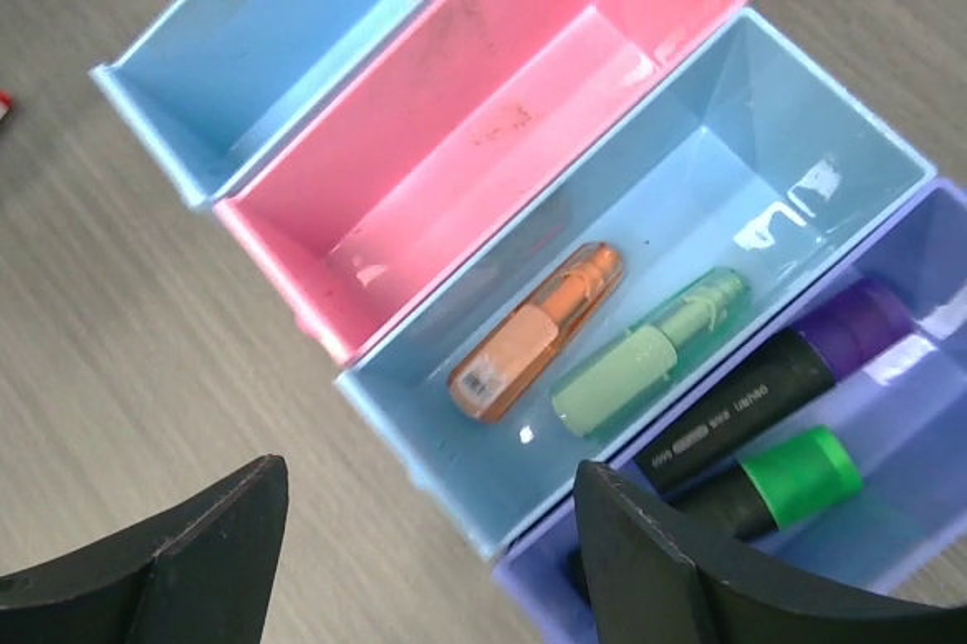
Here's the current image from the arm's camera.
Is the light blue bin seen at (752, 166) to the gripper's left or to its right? right
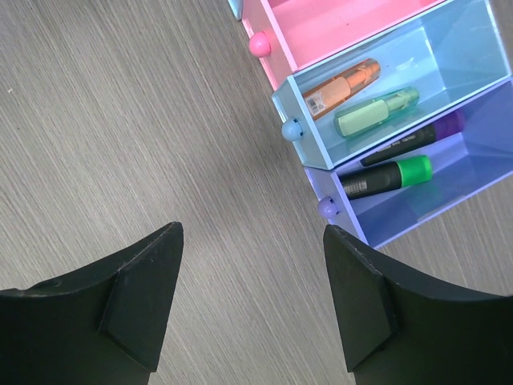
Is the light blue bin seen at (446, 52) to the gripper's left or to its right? right
